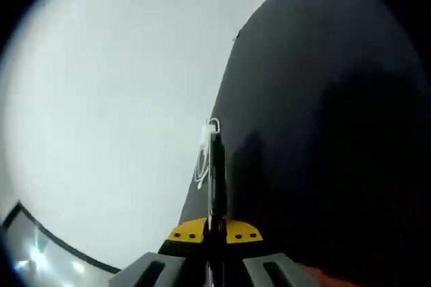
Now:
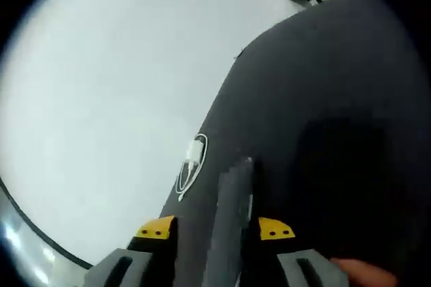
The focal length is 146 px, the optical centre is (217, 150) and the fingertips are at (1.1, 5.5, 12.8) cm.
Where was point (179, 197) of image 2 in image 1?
[198, 185]
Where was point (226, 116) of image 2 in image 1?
[234, 96]
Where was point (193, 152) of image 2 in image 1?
[207, 136]
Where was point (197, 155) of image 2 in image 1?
[210, 140]
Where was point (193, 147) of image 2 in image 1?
[206, 131]
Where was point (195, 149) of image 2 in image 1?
[208, 132]
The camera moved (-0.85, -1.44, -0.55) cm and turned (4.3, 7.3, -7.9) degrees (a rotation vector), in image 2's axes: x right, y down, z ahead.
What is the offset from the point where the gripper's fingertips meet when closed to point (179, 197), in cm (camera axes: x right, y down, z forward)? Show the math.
Same point in image 1: (198, 185)
Lens distortion: small
Without the rotation = (198, 185) rotated by (-4.3, -7.3, 7.9) degrees = (172, 194)
Disparity in x = 172 - 179 = -7 px, too small to triangulate
Depth by eye ≈ 32.8 cm
Right of the camera ≈ -9.0 cm
Down from the camera ≈ 11.2 cm
Offset = (right, down, depth) - fingertips = (-9.0, 11.2, 32.8) - (1.1, 5.5, 12.8) = (-10.1, 5.7, 20.0) cm
Between the fingers? no
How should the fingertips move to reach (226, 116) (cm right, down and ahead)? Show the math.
Same point in image 1: (234, 96)
Lens distortion: small
Without the rotation = (234, 96) rotated by (-4.3, -7.3, 7.9) degrees = (221, 110)
Disparity in y = 110 - 116 = -6 px, too small to triangulate
Depth by eye ≈ 29.3 cm
Right of the camera ≈ 2.0 cm
Down from the camera ≈ -7.0 cm
Offset = (right, down, depth) - fingertips = (2.0, -7.0, 29.3) - (1.1, 5.5, 12.8) = (0.9, -12.5, 16.5) cm
Between the fingers? no
